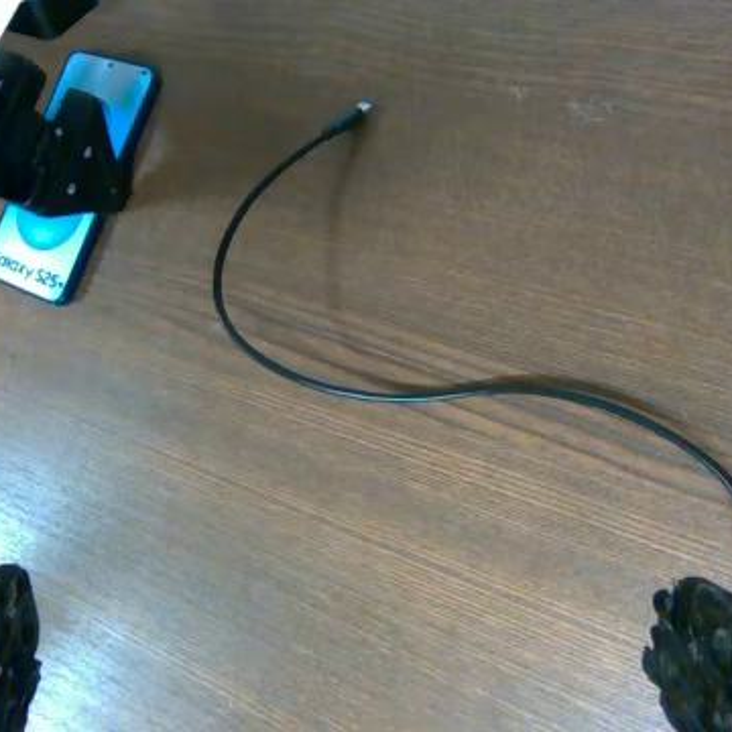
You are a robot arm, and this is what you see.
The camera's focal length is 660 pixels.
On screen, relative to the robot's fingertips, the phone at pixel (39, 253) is higher.
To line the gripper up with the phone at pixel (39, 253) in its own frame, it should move 200mm left and 36mm down.
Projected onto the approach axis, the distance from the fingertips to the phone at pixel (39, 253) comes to 329mm.
